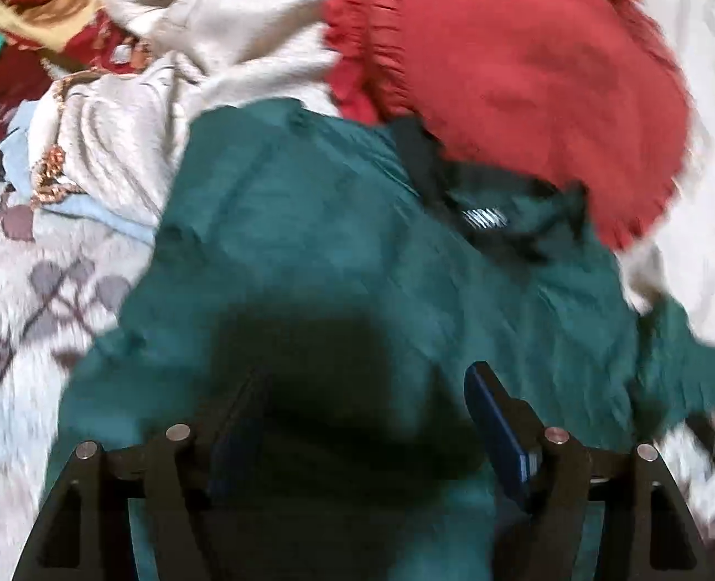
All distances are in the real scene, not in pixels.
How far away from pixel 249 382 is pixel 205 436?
28mm

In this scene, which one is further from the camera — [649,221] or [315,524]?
[649,221]

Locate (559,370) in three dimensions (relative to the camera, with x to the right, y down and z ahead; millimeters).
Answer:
(158, 63, 228)

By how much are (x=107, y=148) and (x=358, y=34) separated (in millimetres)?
213

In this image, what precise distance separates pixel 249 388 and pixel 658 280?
50.1 centimetres

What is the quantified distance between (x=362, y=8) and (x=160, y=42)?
198 millimetres

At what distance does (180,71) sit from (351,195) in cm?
21.4

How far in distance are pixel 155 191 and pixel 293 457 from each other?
0.18 meters

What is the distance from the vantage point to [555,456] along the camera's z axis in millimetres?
64

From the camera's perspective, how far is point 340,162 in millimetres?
235

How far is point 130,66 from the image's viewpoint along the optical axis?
248 mm

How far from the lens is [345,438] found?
13.4 cm

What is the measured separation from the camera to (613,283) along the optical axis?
0.988 ft

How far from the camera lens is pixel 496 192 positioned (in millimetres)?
257

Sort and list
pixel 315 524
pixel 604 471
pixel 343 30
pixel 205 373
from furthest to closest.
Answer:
pixel 343 30, pixel 205 373, pixel 315 524, pixel 604 471

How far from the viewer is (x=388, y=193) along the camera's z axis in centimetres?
24.2

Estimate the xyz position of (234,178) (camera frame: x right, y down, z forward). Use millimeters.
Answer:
(-72, -65, 182)

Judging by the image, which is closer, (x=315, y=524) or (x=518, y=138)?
(x=315, y=524)

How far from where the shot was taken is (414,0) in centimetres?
17.8

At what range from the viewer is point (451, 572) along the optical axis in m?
0.11

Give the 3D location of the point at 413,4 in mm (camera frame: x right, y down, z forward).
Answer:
(39, -208, 181)

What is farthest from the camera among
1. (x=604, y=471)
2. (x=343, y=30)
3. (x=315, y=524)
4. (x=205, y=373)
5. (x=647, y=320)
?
(x=647, y=320)

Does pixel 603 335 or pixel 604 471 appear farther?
pixel 603 335
